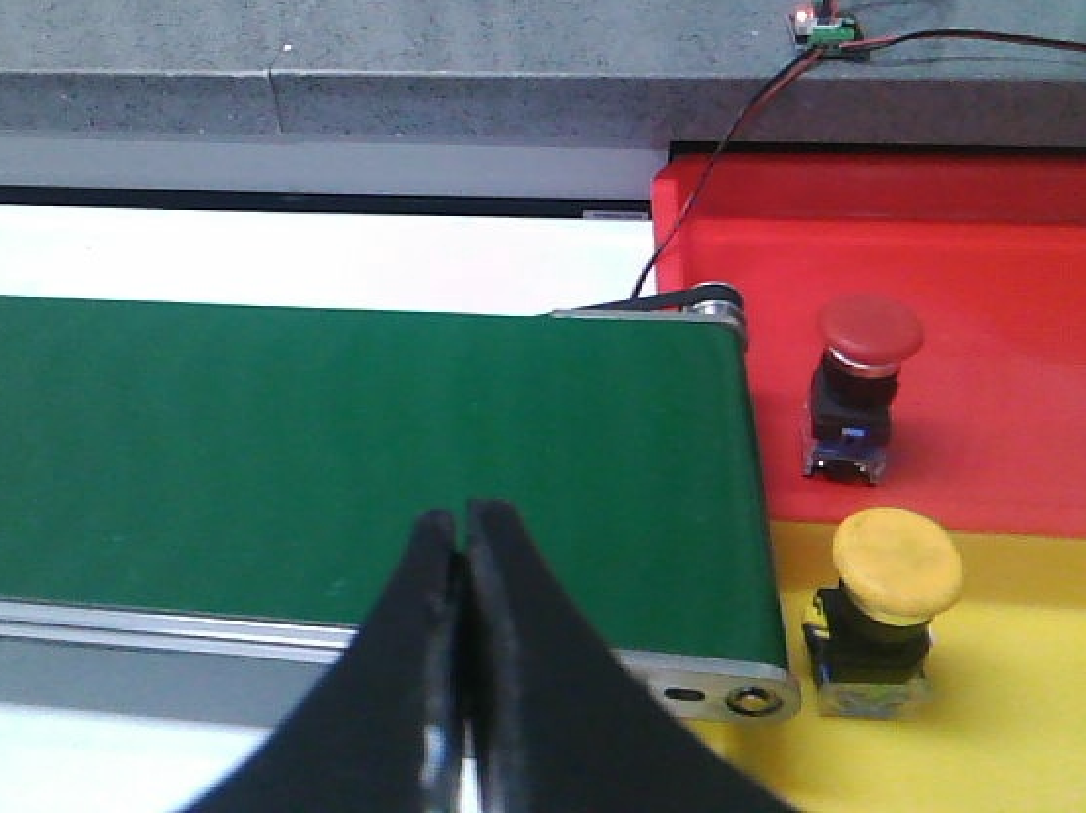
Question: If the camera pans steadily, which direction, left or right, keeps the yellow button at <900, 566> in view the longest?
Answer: Right

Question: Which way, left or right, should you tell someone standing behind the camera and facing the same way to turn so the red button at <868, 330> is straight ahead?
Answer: Right

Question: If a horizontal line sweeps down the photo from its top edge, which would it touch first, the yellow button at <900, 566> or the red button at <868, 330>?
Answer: The red button

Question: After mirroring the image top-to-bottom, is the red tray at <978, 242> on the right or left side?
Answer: Right

